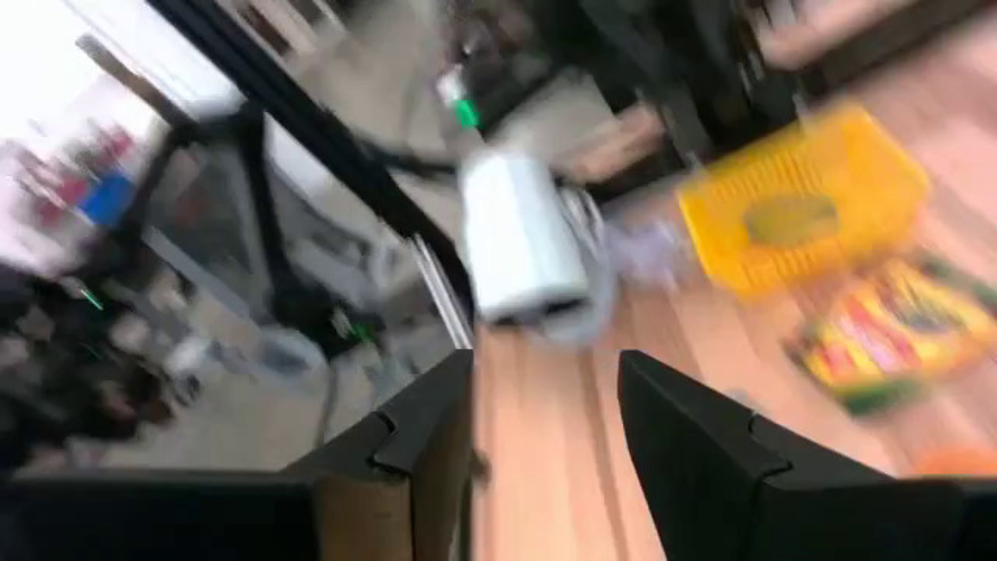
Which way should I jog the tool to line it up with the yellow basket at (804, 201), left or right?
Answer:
Confirmed: right.
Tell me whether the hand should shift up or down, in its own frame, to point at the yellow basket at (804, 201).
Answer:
It's down.
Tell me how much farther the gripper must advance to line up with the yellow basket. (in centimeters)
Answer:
That'd be 34.7 centimeters.
